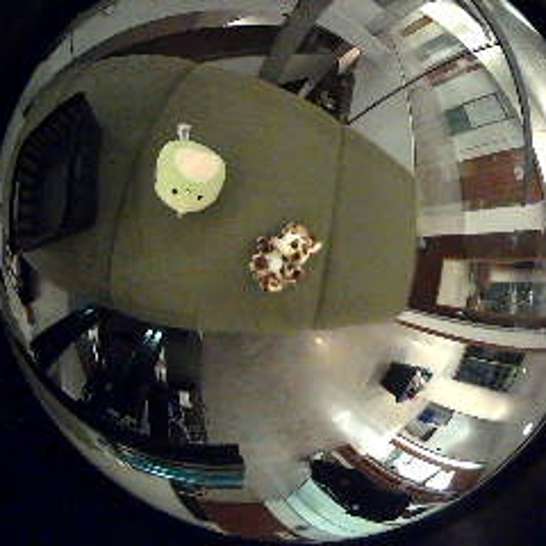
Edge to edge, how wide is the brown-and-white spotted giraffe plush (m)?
0.152

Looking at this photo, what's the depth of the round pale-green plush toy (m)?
0.239

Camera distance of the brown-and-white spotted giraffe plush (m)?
0.370

